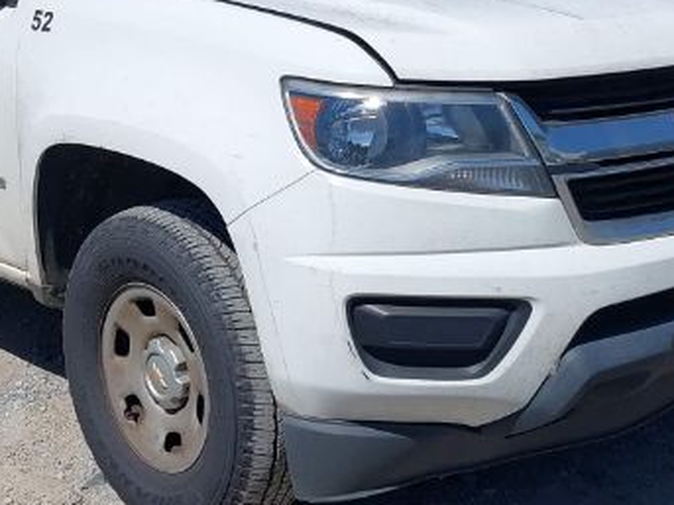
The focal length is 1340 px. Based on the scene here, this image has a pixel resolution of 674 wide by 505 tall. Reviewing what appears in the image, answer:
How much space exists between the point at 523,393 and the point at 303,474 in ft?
1.76

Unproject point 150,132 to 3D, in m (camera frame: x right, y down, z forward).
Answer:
(-0.47, -0.30, 3.34)

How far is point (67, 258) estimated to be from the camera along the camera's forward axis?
395 cm

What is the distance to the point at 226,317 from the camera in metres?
3.19

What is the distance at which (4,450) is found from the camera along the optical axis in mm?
4275

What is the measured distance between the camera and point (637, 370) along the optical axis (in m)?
3.15

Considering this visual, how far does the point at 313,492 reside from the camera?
124 inches

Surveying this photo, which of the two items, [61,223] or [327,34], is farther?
[61,223]

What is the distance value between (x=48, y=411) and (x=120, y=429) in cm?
92

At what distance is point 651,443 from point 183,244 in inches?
68.2

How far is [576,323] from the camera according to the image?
305 centimetres

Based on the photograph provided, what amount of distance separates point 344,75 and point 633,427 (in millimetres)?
1172

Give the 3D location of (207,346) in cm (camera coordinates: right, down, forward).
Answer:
(-31, 22, 325)

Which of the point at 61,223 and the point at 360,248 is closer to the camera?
the point at 360,248

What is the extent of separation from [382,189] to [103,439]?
127 cm

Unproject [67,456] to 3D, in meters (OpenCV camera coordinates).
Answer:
(-0.84, 0.63, 4.22)

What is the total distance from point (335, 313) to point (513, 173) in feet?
1.67

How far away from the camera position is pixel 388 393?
304 cm

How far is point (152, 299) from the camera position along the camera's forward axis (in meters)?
3.50

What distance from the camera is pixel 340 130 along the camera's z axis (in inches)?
118
